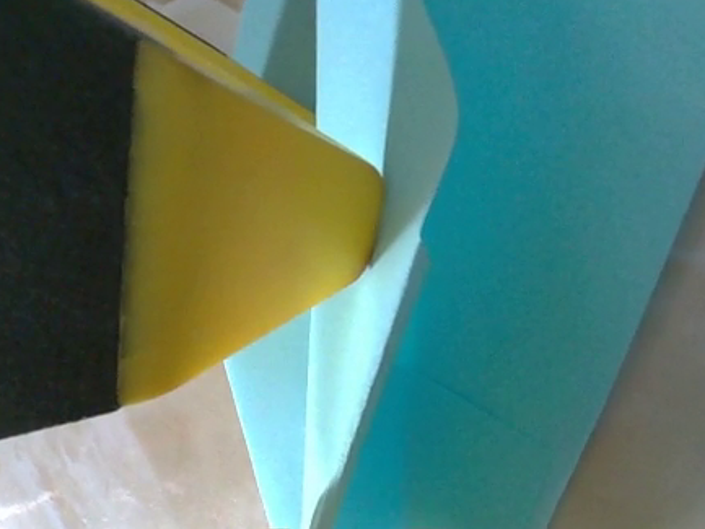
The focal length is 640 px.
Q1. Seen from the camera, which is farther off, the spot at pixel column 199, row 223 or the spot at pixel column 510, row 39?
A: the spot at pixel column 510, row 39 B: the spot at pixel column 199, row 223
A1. A: the spot at pixel column 510, row 39

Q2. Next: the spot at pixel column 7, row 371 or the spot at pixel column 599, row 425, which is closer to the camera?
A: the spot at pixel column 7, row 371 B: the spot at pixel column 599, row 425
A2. A: the spot at pixel column 7, row 371

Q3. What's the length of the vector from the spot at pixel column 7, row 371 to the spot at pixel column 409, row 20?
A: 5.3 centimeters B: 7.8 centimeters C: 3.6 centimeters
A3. B: 7.8 centimeters

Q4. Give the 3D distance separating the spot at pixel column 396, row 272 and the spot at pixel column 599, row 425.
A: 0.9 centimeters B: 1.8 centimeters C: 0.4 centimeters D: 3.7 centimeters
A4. D: 3.7 centimeters

